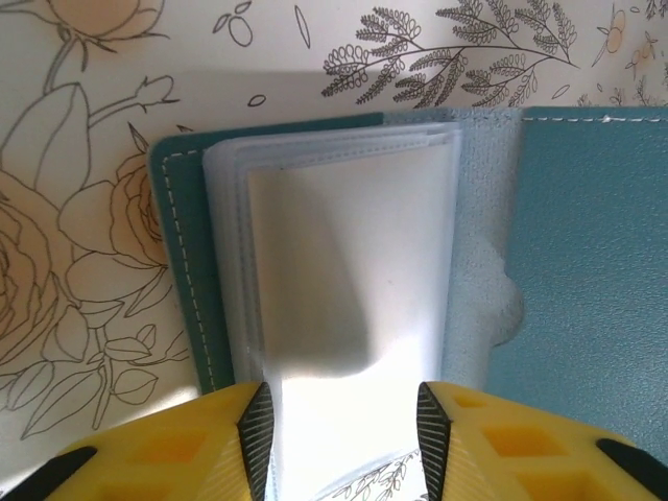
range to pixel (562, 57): 0.14 meters
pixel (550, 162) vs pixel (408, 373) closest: pixel (550, 162)
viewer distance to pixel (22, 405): 0.08 meters
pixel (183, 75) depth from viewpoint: 0.08 meters
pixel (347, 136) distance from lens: 0.10 meters
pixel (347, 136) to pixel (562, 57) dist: 0.10 meters
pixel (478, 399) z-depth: 0.08 meters
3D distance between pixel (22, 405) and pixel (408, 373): 0.10 meters
